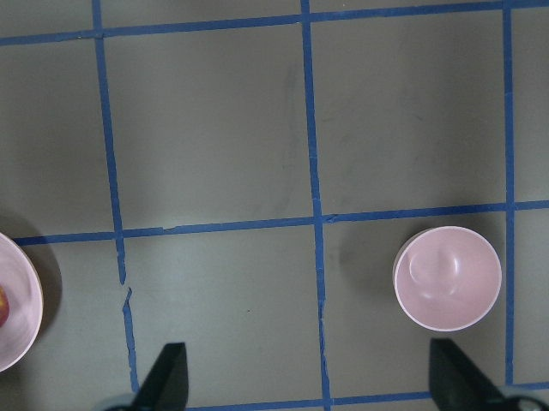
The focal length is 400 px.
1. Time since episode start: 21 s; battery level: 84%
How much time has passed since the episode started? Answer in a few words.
21 seconds
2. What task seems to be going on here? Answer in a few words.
Perhaps moving an object between dishes
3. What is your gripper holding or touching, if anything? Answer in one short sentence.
Your gripper isn't holding or touching anything.
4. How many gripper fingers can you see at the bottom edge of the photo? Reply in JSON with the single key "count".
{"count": 2}
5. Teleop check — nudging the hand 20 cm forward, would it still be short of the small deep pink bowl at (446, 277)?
Yes.
